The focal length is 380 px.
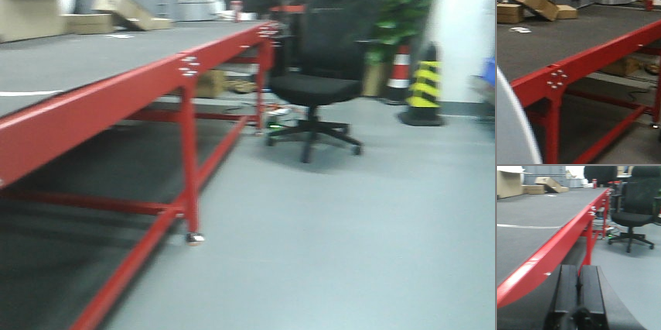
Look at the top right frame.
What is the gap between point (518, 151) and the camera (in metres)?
0.137

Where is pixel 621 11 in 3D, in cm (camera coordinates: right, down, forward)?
(28.4, -48.2, 270.2)

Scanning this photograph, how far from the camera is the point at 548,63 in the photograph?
1505 mm

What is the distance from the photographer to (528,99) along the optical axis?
1245mm

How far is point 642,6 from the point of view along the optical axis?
9.538 ft

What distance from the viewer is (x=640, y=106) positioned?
2718 mm

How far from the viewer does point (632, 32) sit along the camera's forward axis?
2081 millimetres

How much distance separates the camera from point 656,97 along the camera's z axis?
2.644 meters

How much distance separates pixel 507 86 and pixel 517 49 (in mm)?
1589

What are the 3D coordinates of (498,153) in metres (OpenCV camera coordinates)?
(-0.031, 0.028, 0.146)

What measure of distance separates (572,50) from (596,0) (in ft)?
4.851

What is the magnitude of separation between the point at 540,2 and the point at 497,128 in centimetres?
219.1

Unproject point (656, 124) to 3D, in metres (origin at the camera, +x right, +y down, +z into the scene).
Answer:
(0.533, 0.299, 2.703)

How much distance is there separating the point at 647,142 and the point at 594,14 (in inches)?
35.95

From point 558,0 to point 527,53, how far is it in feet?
4.067

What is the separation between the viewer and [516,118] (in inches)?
5.28

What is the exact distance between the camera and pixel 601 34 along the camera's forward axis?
2.010 m
